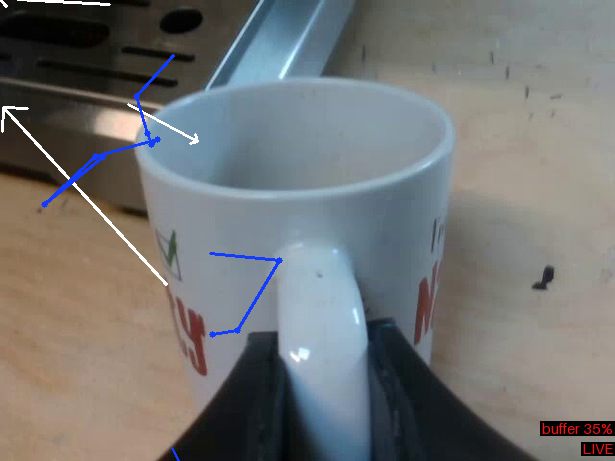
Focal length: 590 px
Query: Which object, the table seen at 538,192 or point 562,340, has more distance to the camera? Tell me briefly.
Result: It would be the table seen at 538,192.
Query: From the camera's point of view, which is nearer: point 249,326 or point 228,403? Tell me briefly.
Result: Point 228,403, I think.
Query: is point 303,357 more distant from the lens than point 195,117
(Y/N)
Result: N
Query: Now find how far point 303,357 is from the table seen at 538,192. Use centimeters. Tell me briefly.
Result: Close to 19.8 cm.
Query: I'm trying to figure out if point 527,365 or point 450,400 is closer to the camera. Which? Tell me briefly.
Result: Should be point 450,400.
